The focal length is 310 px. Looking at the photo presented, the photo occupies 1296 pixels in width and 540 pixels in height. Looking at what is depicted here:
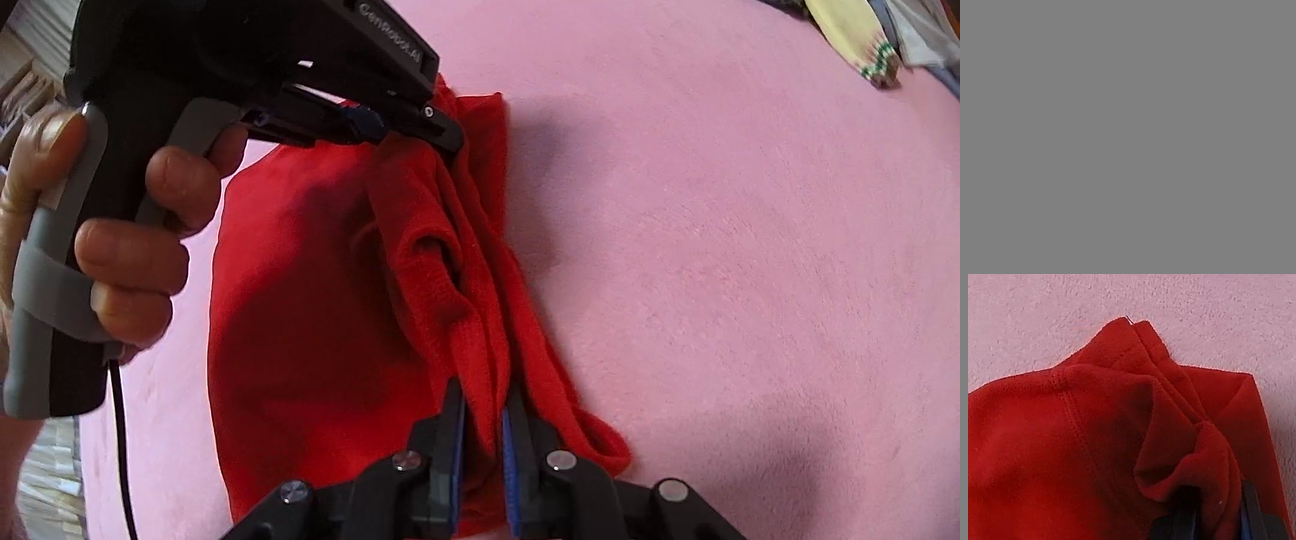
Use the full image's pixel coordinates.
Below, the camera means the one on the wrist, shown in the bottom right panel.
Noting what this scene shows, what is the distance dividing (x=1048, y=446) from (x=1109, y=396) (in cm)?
2.9

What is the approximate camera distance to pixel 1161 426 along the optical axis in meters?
0.10

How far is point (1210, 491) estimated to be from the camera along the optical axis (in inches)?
3.59

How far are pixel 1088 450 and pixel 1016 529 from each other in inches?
1.76

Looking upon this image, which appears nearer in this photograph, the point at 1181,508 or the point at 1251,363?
the point at 1181,508

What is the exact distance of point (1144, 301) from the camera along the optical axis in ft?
0.44

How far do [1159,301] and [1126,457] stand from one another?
7.0 cm

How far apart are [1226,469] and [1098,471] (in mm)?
45

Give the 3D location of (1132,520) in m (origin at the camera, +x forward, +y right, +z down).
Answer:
(0.107, -0.001, 0.040)

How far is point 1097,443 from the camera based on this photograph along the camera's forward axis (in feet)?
0.36

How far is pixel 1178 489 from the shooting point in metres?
0.10

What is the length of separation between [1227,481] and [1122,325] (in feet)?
0.24

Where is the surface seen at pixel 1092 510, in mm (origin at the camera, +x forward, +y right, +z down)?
(109, -15, 37)

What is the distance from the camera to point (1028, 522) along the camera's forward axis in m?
0.11

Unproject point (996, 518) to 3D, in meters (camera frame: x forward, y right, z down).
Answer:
(0.113, -0.058, 0.043)

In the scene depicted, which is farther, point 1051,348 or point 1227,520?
point 1051,348

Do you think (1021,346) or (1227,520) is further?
(1021,346)

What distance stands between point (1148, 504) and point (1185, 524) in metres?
0.02

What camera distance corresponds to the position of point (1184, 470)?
9.3cm

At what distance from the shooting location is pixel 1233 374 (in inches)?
4.71

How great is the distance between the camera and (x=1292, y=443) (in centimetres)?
12.1
